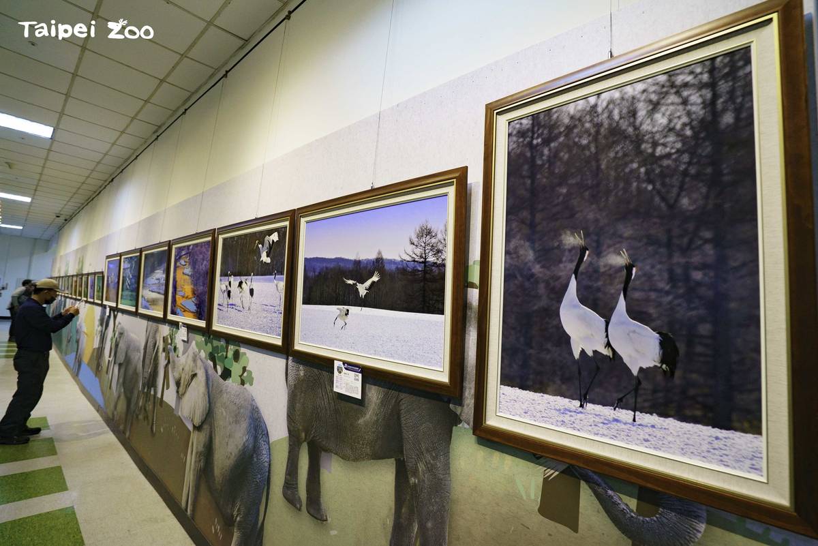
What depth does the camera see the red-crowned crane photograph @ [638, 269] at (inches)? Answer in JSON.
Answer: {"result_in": 34.5}
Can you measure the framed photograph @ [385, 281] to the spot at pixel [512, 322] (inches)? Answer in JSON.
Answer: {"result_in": 18.1}
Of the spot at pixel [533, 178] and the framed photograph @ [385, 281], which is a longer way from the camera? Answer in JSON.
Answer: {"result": "framed photograph @ [385, 281]"}
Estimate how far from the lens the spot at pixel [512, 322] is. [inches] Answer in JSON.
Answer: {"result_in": 40.8}
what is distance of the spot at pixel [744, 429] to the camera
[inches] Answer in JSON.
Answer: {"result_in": 29.8}
